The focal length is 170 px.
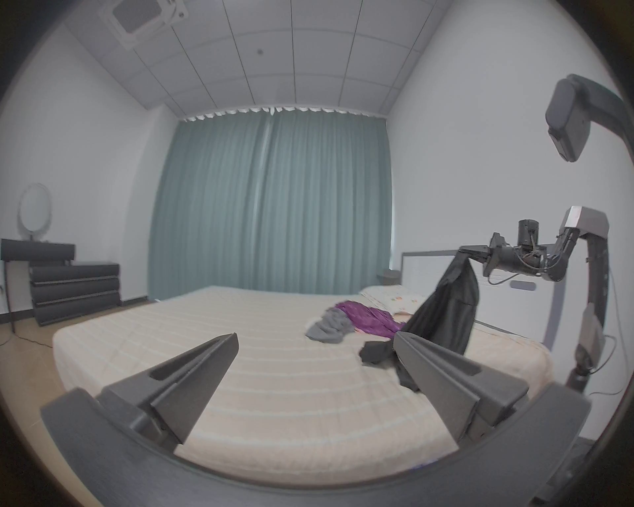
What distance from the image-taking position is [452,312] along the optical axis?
1.085ft

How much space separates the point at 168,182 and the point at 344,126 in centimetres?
267.3

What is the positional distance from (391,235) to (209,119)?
3184 mm

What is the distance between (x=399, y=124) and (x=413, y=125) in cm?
37.3

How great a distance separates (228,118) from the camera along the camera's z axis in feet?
6.47

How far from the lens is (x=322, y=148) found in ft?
6.64

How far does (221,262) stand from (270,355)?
5.604 ft

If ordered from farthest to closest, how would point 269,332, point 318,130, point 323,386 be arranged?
point 318,130, point 269,332, point 323,386

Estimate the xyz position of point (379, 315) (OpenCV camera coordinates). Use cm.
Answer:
(31.9, 31.6, 81.0)

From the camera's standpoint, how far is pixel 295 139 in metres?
2.01

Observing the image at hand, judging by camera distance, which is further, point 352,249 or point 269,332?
point 352,249

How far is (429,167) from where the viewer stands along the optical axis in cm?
126.5

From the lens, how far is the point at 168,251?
1880 mm

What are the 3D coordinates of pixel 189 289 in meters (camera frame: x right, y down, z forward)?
(-1.648, 0.469, 1.880)

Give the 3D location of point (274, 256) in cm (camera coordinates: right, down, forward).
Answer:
(-49.0, 4.1, 196.0)

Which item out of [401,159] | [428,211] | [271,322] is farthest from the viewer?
[401,159]

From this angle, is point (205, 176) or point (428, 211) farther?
point (205, 176)

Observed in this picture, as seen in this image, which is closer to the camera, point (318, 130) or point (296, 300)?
point (296, 300)

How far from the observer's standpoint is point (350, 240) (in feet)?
6.62

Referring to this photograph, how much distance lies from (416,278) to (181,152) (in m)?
3.45

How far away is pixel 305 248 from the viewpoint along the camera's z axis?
1983mm

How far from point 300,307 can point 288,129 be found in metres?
2.25

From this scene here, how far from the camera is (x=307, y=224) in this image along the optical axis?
199.0 cm
